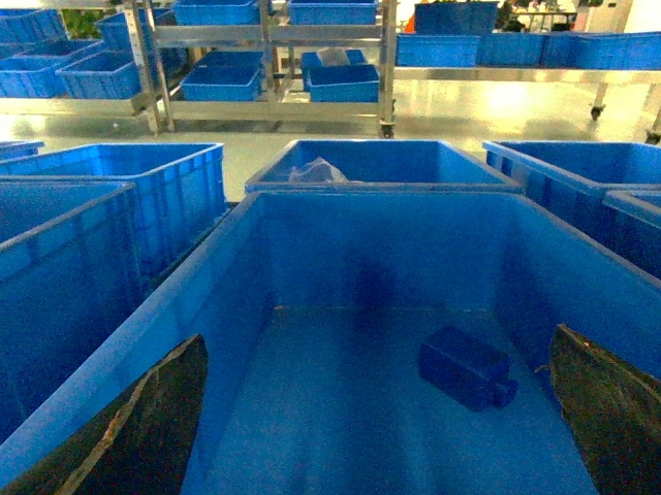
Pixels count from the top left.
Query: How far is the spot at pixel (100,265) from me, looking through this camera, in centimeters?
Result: 46.9 cm
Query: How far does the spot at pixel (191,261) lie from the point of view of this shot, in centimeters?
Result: 30.5 cm
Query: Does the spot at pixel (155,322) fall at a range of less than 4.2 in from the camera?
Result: no
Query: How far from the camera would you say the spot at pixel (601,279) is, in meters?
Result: 0.319 m
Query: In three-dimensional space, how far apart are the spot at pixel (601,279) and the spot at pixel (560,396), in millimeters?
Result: 267 mm
